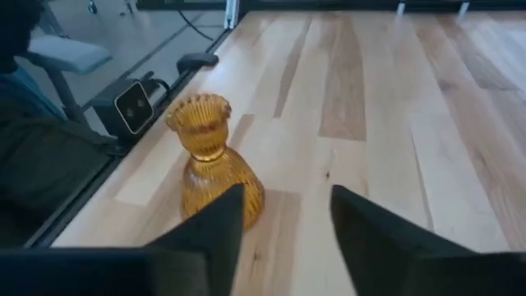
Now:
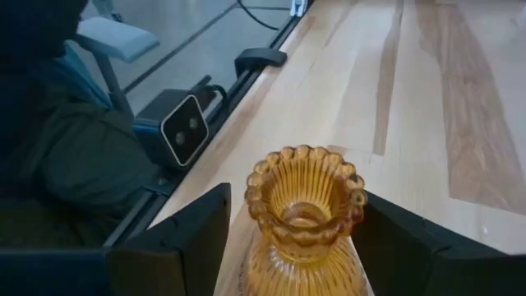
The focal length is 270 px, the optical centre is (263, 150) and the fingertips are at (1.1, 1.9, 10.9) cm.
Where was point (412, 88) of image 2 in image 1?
[307, 74]
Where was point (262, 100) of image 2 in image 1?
[197, 90]
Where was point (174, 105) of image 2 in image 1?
[124, 89]
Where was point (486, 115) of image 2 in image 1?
[351, 88]
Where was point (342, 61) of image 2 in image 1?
[260, 59]
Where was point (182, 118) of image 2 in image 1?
[131, 98]
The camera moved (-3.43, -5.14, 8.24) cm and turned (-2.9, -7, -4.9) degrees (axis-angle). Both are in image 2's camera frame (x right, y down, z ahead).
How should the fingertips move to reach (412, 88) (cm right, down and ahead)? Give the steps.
Same point in image 1: (307, 74)
Lens distortion: small
Without the rotation = (307, 74) rotated by (2.9, 7, 4.9) degrees = (350, 62)
Parallax in x = 350 - 412 = -62 px
Pixels from centre = 350 - 263 = 87 px
Depth = (focal length * move right - pixels from centre * move ahead) / parallax = (270 * (-3.43) - 87 * 8.24) / (-62) = (-926.1 - 716.88) / (-62) = -1642.98 / (-62) = 26.5 cm
Right of the camera = (x - centre x) * depth / focal length = (412 - 263) * 26.5 / 270 = 14.6 cm
Down from the camera = (y - centre y) * depth / focal length = (88 - 150) * 26.5 / 270 = -6.1 cm
From the fingertips = (right, down, depth) - fingertips = (14.6, -6.1, 26.5) - (1.1, 1.9, 10.9) = (13.5, -8.0, 15.6) cm
Between the fingers? no
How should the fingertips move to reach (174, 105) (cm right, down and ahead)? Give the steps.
Same point in image 1: (124, 89)
Lens distortion: small
Without the rotation = (124, 89) rotated by (2.9, 7, 4.9) degrees = (168, 68)
Parallax in y = 68 - 105 = -37 px
Pixels from centre = 68 - 150 = -82 px
Depth = (focal length * move down - pixels from centre * move ahead) / parallax = (270 * (-5.14) - (-82) * 8.24) / (-37) = (-1387.8 - (-675.68)) / (-37) = -712.12 / (-37) = 19.2 cm
Right of the camera = (x - centre x) * depth / focal length = (174 - 263) * 19.2 / 270 = -6.3 cm
Down from the camera = (y - centre y) * depth / focal length = (105 - 150) * 19.2 / 270 = -3.2 cm
From the fingertips = (right, down, depth) - fingertips = (-6.3, -3.2, 19.2) - (1.1, 1.9, 10.9) = (-7.4, -5.1, 8.3) cm
Between the fingers? no
